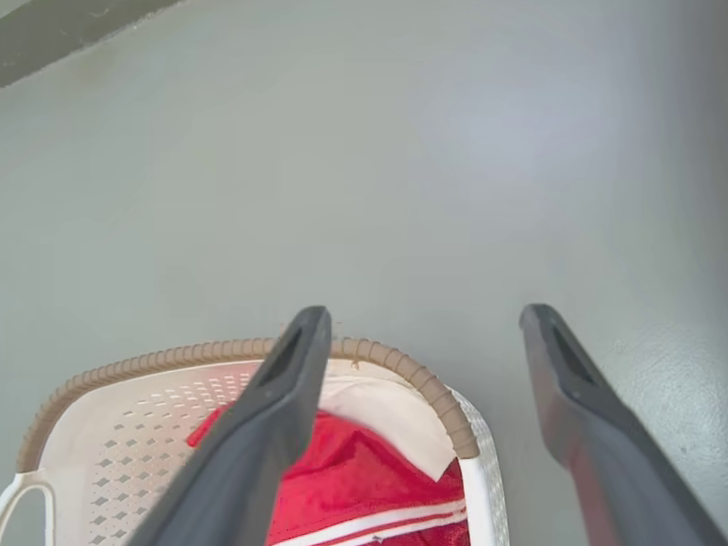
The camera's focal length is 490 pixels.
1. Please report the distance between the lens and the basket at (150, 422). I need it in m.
0.342
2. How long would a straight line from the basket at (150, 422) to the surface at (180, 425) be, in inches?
1.0
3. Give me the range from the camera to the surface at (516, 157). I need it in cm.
34.0
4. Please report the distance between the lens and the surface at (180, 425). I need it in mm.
361
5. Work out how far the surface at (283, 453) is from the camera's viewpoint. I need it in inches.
3.3
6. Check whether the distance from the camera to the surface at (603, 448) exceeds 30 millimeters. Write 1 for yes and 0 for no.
1
